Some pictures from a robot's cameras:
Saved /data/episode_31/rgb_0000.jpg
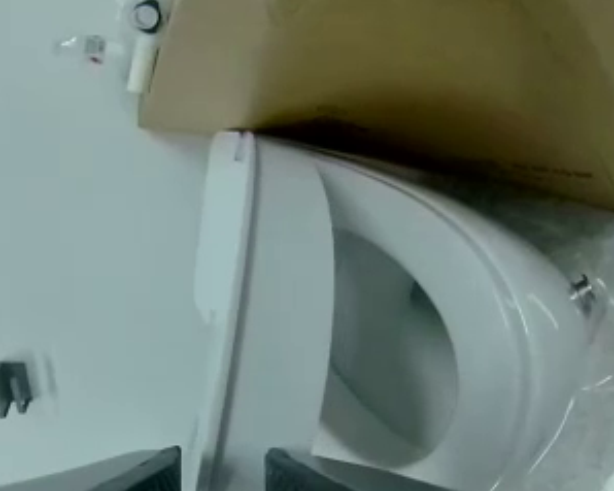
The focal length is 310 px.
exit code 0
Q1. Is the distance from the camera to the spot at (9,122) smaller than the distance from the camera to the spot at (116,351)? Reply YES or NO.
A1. YES

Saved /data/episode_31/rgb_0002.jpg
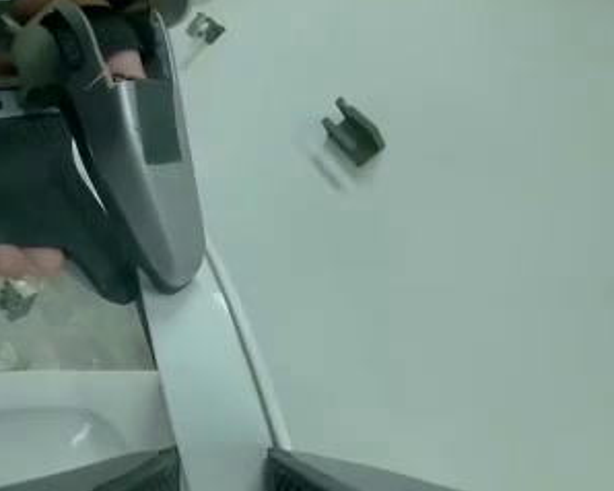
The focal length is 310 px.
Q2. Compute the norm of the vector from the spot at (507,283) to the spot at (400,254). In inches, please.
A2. 10.3

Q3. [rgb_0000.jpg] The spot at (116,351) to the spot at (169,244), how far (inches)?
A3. 15.7

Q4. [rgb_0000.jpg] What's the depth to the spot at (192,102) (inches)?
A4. 16.8

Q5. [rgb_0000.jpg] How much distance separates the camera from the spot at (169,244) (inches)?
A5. 33.1

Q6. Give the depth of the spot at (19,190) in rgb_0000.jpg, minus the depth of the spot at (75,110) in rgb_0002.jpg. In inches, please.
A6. 20.4

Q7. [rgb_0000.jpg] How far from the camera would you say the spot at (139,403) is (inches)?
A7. 35.4

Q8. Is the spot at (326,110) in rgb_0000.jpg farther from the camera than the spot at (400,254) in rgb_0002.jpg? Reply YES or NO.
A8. NO

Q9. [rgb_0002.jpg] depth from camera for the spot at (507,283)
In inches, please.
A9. 27.3

